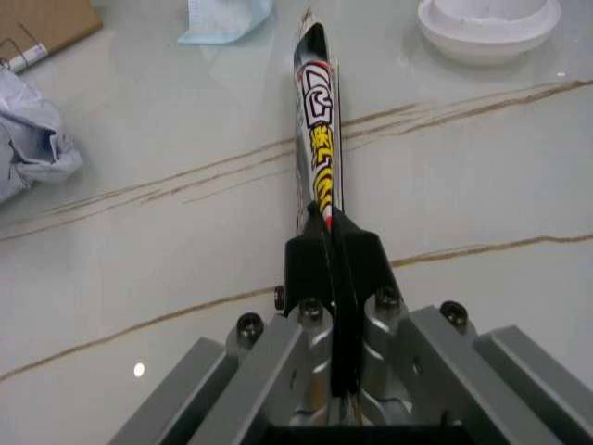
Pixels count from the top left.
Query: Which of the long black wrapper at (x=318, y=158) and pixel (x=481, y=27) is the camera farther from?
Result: pixel (x=481, y=27)
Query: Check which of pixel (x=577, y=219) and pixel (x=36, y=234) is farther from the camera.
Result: pixel (x=36, y=234)
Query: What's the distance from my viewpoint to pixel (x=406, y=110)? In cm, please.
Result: 20.0 cm
